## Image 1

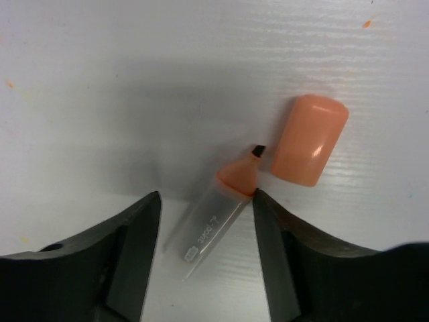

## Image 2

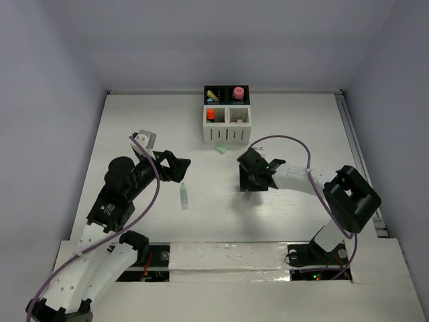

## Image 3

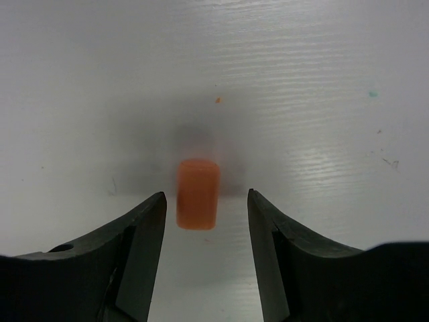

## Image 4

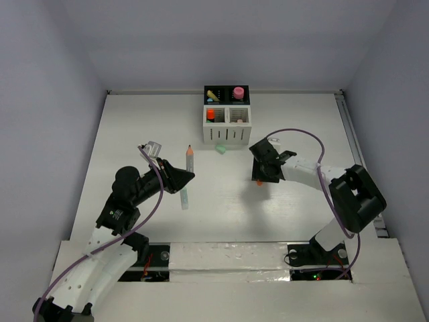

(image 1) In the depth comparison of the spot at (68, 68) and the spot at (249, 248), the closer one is the spot at (68, 68).
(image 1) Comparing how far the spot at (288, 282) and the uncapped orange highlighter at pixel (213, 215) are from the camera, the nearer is the spot at (288, 282).
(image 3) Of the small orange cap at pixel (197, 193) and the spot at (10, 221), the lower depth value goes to the small orange cap at pixel (197, 193).
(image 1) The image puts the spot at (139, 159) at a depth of 15.0 cm.
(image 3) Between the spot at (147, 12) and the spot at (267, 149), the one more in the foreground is the spot at (147, 12).
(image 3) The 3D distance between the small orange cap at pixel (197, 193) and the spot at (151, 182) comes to 3.5 cm.
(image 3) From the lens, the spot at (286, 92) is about 14.2 cm away.
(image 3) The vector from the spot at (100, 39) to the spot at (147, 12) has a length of 2.7 cm.
